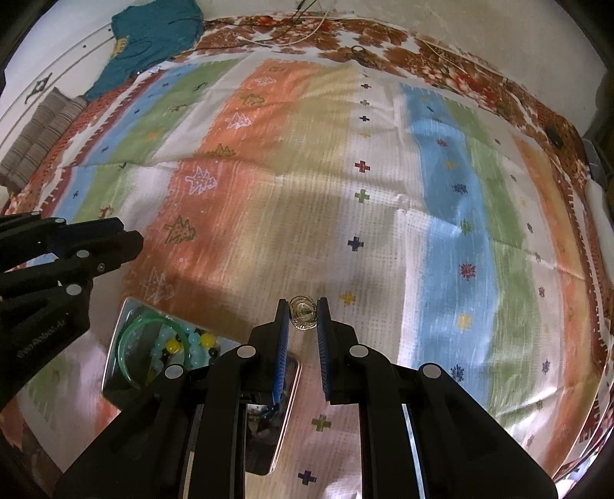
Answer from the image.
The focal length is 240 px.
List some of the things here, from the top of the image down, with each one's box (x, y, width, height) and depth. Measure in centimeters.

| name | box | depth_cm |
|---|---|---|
| green bangle | [117, 315, 73, 75] | 13.9 |
| yellow bead | [200, 333, 16, 16] | 19.0 |
| yellow bead | [165, 338, 18, 16] | 18.5 |

